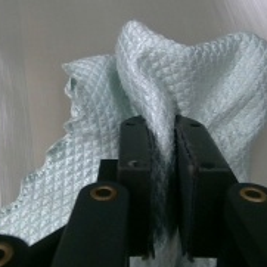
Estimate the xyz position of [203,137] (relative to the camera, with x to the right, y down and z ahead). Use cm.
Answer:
(2.0, 0.1, 9.4)

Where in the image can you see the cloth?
(199, 80)

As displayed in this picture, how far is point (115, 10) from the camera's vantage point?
1.150 ft

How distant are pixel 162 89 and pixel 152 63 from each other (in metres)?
0.012

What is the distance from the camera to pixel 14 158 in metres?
0.312

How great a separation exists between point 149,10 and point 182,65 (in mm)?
238

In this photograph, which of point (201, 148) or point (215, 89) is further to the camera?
point (215, 89)

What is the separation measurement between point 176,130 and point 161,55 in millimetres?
39

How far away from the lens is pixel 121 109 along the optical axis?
0.156m

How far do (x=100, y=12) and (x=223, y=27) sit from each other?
0.134 metres

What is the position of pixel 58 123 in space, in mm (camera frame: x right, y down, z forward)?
(-75, -11, 319)

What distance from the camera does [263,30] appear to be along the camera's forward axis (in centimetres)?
33.4

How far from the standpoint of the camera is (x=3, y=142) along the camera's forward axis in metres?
0.317

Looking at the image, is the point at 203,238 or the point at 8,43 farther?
the point at 8,43

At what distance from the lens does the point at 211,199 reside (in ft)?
0.255

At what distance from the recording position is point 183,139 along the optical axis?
0.094m

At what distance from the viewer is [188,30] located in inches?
13.36

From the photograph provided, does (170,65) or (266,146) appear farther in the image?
(266,146)
